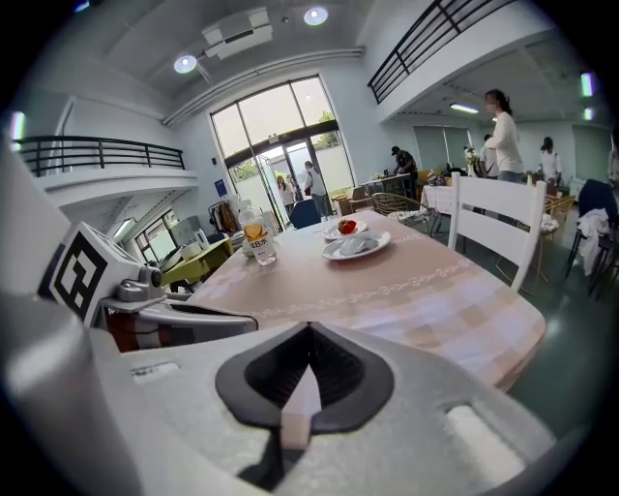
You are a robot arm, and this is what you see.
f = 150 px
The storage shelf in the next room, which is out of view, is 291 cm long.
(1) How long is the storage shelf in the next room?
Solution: 291 cm
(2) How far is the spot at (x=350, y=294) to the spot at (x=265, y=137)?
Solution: Roughly 469.3 centimetres
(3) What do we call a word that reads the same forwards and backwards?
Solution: A word that reads the same in both directions is called a palindrome.
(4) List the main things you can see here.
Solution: Gripper, table, plates, bottle, chairs, people, glass doors, railings, ceiling lights
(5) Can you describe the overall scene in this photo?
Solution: A gripper is held in front of a table covered with a checked cloth, inside a bright, high-ceilinged room. Several people are standing in the background, some near a tall glass entrance and others on the right. Railings run along an upper level on both sides.
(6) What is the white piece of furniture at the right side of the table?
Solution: A chair
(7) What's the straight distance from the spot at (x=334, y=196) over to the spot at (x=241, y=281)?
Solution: Roughly 416.7 centimetres
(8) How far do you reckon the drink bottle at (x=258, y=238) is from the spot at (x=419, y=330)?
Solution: Roughly 39.0 centimetres
